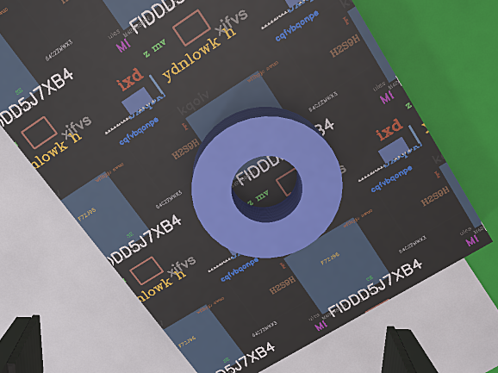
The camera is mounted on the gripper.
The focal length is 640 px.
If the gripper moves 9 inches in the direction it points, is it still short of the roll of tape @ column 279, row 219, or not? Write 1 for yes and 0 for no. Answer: 0
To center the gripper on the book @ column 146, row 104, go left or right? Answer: left
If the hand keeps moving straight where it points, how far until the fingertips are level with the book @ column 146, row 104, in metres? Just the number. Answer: 0.17
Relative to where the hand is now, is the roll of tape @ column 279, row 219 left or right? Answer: right
